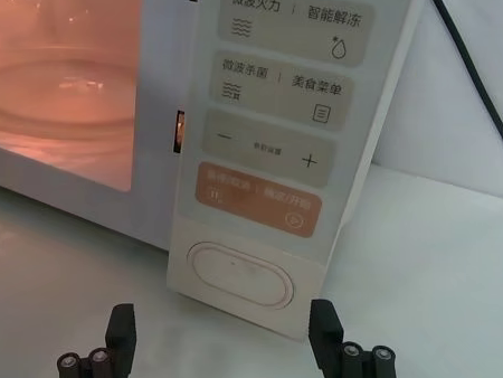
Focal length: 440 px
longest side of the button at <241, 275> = 2 inches
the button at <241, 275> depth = 9 inches
